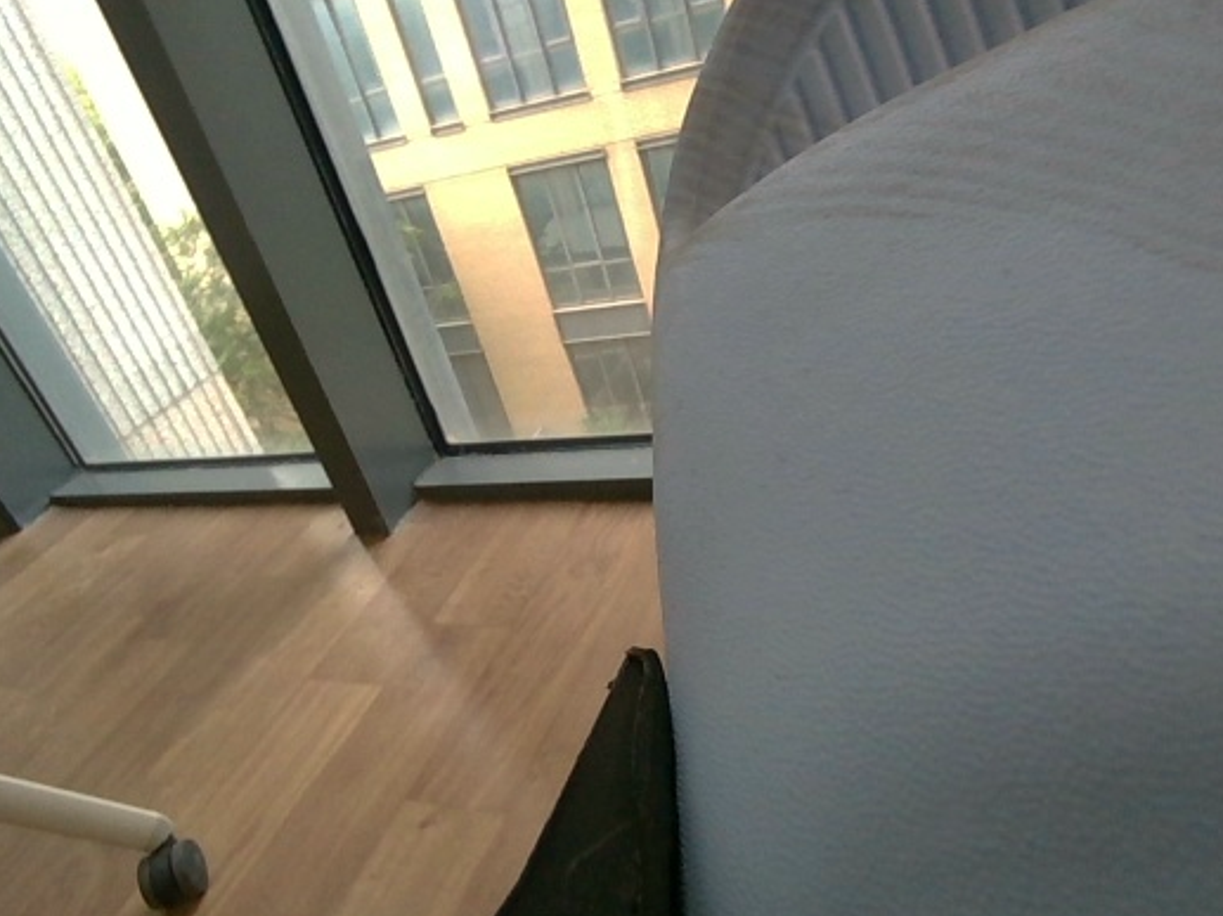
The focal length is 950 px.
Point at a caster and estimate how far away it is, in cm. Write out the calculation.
Location: (171, 876)
Edge pixels: (138, 873), (206, 873)
Apparent size = 206 − 138 = 68 px
Real size ≈ 5.6 cm
Depth = focal length × real size / apparent size = 950 × 5.6 / 68 = 78.2 cm
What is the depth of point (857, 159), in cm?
8.0
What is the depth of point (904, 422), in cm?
7.0
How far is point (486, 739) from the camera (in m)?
0.86
